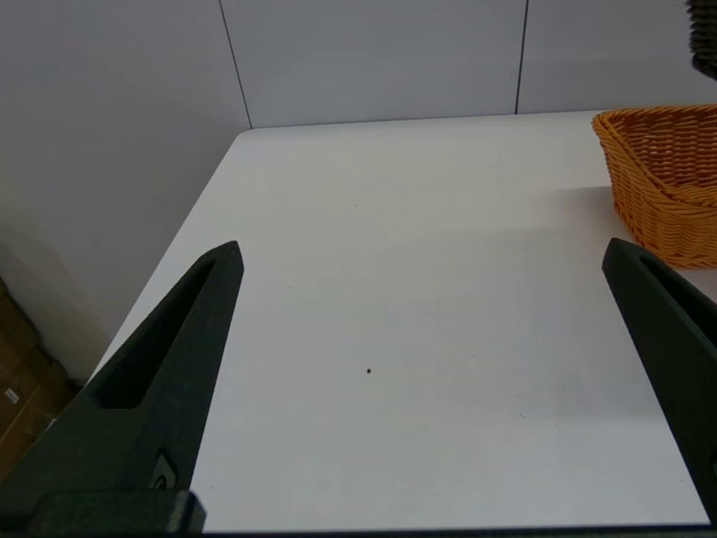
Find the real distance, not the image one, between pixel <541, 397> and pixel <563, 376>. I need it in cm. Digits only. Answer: 2.7
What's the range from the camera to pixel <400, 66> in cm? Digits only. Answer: 65.1
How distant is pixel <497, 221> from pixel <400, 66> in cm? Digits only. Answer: 28.5
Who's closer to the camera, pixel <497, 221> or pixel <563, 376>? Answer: pixel <563, 376>
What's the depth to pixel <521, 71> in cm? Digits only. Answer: 64.8
